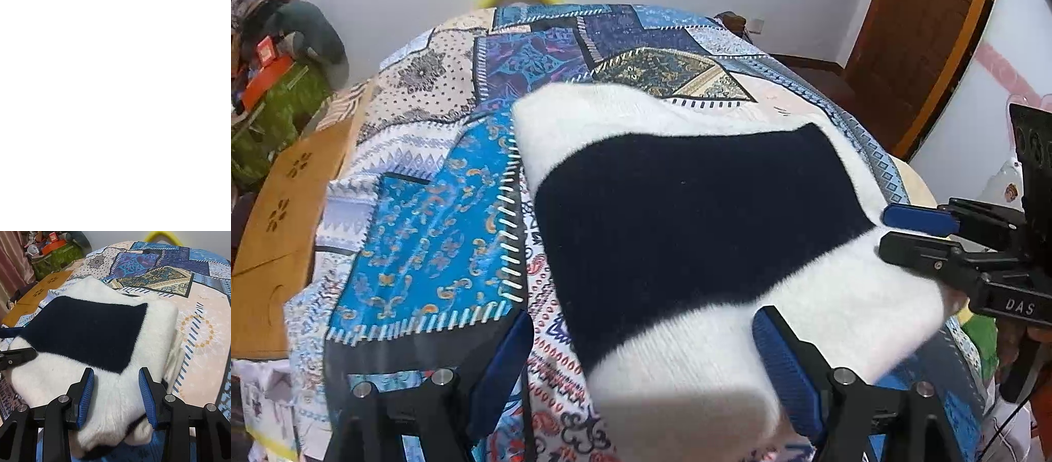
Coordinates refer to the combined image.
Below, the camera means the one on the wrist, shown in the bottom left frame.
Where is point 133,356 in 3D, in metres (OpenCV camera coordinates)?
(0.017, 0.010, 0.130)

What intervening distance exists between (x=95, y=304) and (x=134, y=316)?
67mm

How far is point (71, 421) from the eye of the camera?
64 mm

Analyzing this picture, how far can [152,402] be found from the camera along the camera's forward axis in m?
0.076

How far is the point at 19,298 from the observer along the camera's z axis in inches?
32.01

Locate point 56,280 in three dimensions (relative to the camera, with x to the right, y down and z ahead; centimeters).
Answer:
(-35.8, -39.3, 73.3)

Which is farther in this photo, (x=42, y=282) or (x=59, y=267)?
(x=59, y=267)

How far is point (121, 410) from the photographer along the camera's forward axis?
0.099 m

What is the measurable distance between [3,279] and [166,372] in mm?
1850

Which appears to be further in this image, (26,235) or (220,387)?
(26,235)

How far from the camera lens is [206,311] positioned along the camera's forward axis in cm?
19.6

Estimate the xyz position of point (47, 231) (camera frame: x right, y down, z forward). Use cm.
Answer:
(-79.8, -132.3, 107.8)

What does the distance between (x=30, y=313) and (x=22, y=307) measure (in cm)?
14.1

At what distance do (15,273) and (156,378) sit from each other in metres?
1.901

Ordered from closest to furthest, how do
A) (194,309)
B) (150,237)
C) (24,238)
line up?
(194,309)
(150,237)
(24,238)

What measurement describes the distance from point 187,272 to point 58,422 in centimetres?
39.5

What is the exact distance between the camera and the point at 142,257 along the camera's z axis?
516 mm

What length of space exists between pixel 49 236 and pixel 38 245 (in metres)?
0.347

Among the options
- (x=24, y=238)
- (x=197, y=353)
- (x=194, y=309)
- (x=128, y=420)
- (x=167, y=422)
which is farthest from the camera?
(x=24, y=238)

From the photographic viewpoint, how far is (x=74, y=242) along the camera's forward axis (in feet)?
4.193

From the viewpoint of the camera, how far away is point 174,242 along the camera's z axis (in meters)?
0.967

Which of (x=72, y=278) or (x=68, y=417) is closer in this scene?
(x=68, y=417)

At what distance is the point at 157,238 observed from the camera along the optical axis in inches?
40.07
